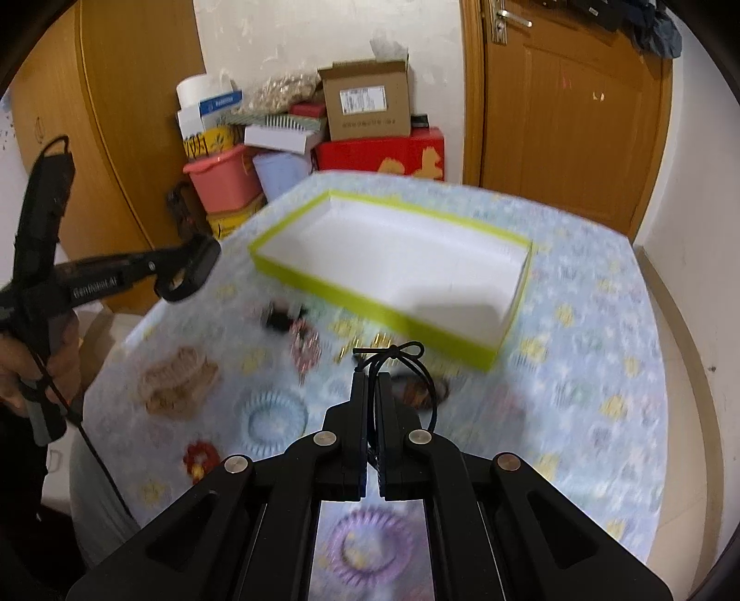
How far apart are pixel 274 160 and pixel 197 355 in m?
0.72

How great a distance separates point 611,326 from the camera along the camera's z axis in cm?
21.0

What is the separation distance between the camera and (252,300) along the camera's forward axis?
0.29 meters

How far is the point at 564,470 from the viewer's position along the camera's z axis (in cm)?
14.0

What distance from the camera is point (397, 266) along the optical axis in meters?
0.29

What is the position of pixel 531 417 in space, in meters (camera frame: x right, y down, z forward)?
(0.120, 0.079, 0.173)

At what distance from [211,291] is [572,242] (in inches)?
18.52

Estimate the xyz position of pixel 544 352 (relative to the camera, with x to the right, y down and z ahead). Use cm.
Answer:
(14.9, 3.6, 20.7)

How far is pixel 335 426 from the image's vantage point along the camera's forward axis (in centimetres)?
8.6

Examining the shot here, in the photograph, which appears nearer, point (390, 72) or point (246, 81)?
point (390, 72)

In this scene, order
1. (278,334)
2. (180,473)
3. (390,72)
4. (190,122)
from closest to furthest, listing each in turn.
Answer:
(180,473) → (278,334) → (390,72) → (190,122)

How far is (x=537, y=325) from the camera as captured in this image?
0.23 m

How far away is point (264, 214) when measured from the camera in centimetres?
42.2

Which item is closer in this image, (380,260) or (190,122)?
(380,260)

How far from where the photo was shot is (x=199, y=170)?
70.4cm

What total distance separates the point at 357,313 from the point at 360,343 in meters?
0.03

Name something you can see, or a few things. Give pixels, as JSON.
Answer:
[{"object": "lime-green tray", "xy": [370, 296]}, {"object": "thin black hair tie", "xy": [410, 362]}, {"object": "purple coil tie", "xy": [370, 550]}, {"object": "blue coil tie", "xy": [277, 416]}, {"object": "red bead bracelet", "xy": [200, 457]}]

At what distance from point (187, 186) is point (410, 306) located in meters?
0.93
